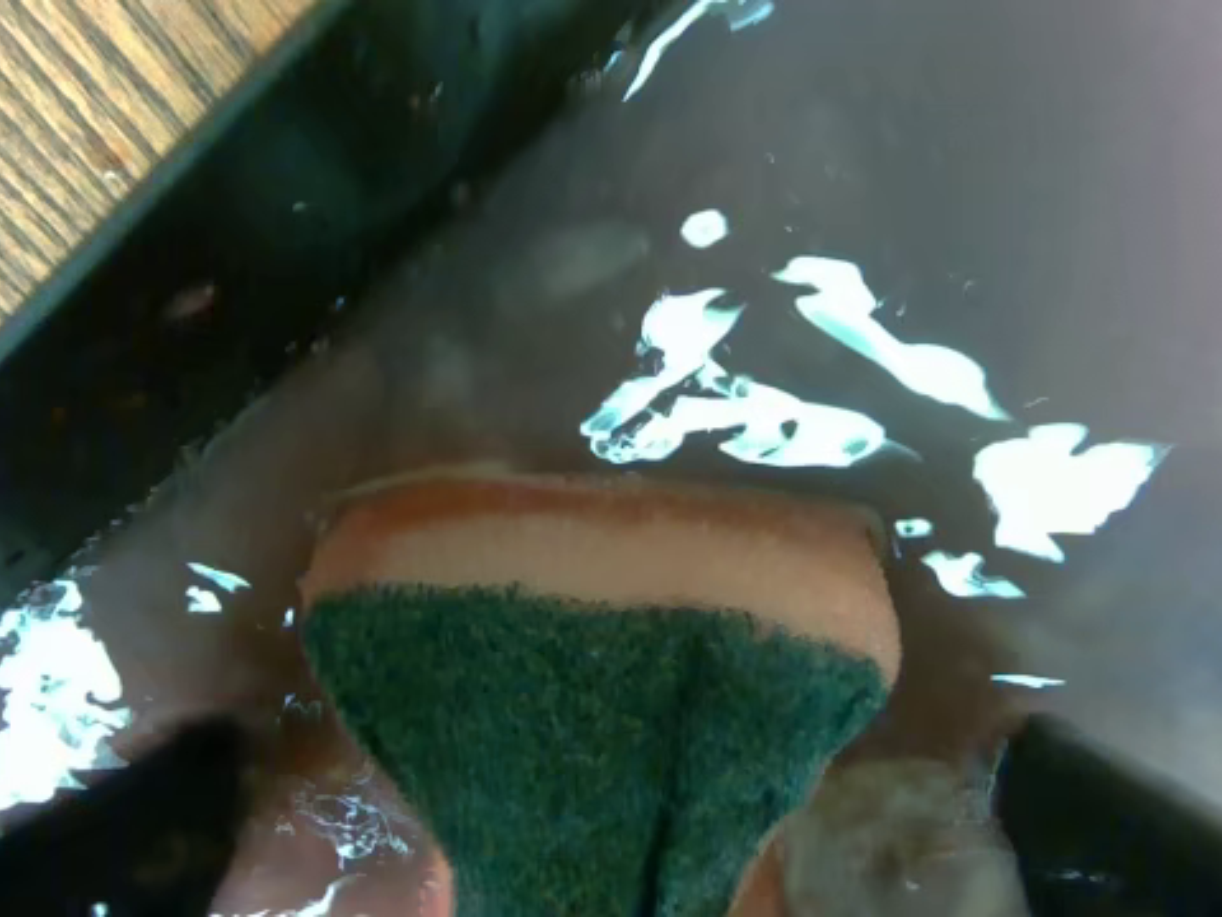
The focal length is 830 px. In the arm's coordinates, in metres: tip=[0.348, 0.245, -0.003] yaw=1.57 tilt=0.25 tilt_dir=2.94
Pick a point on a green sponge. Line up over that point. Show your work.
Green sponge: pixel (602, 739)
Going straight down, the gripper lands at: (614, 754)
Gap right in the picture ≈ -0.002 m
Gap up in the picture ≈ 0.014 m
Picture right, in the arm's axes = (cos(yaw), sin(yaw)) = (cos(1.57), sin(1.57)) = (0.001, 1.000)
Picture up, in the arm's axes = (-sin(yaw), cos(yaw)) = (-1.000, 0.001)
Move = gap right × picture right + gap up × picture up = -0.002 × (0.001, 1.000) + 0.014 × (-1.000, 0.001) = (-0.014, -0.002) m
New position = tip + move = (0.348, 0.245) + (-0.014, -0.002) = (0.334, 0.243) m
Distance to move = √((-0.014)² + (-0.002)²) = 0.014 m
Lined up already (within 0.02 m)? 0.014 < 0.02, so yes
